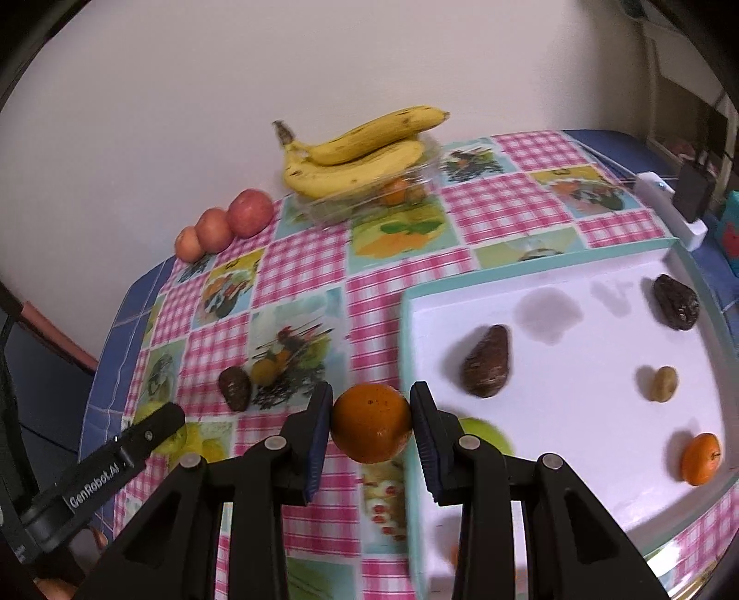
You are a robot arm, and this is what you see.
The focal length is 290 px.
pixel (x=289, y=301) distance from lens = 11.3 inches.
pixel (x=175, y=221) depth value = 18.3 inches.
which nearer pixel (x=234, y=130) or pixel (x=237, y=435) = Pixel (x=237, y=435).
